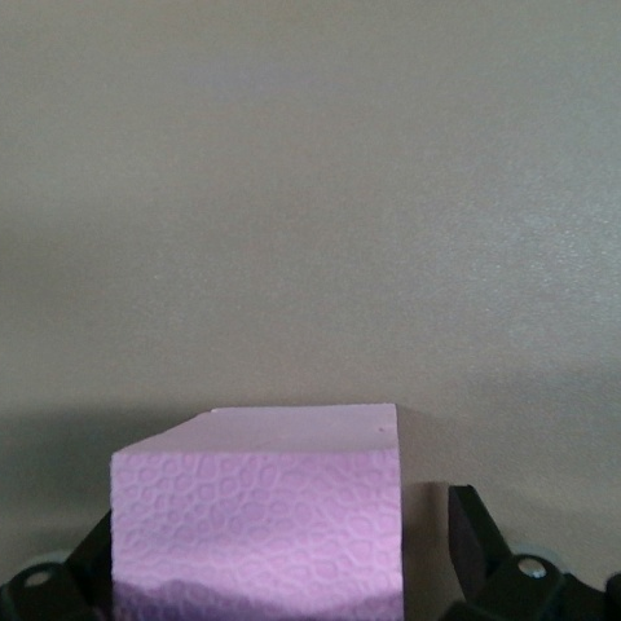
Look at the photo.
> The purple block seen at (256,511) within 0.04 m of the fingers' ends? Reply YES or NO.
NO
